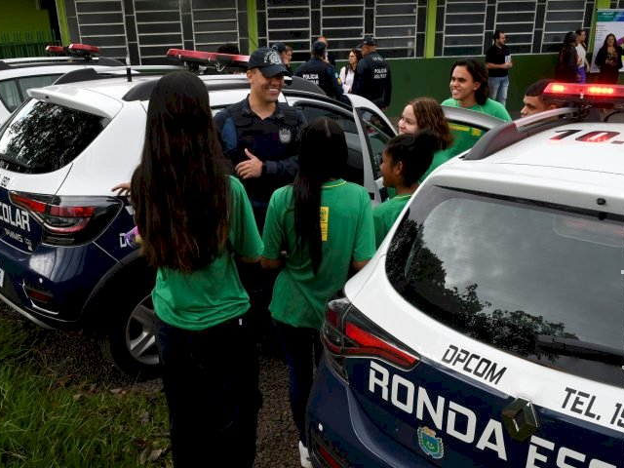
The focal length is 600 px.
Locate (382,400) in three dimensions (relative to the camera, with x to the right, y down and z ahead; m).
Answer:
(0.21, 0.49, 1.78)

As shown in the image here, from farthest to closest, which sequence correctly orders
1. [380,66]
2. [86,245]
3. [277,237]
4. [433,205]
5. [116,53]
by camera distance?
[116,53] → [380,66] → [86,245] → [277,237] → [433,205]

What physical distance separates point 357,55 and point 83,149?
268 inches

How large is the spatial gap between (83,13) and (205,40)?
2.34 meters

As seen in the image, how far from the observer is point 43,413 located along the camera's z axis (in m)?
2.84

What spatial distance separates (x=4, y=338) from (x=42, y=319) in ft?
2.19

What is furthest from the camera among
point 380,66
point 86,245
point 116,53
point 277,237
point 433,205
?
point 116,53

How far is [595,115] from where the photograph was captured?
281 cm

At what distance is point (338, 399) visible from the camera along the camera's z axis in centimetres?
195

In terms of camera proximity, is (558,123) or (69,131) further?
(69,131)

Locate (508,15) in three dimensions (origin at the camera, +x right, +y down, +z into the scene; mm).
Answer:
(3978, -4435, 12188)

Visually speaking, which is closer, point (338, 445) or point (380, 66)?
point (338, 445)

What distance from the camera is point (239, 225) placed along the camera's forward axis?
7.19 ft

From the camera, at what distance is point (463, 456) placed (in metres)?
1.58

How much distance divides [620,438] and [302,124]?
2.47 metres

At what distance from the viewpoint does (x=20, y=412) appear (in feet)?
9.17

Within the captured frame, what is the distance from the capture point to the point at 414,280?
183 cm

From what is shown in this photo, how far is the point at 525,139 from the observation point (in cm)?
226

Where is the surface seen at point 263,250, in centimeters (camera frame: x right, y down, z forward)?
(-20, 7, 250)

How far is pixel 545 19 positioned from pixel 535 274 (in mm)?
12438

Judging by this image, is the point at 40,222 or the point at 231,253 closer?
the point at 231,253

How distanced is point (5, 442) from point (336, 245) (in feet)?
5.68

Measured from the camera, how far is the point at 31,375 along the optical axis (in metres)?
3.27
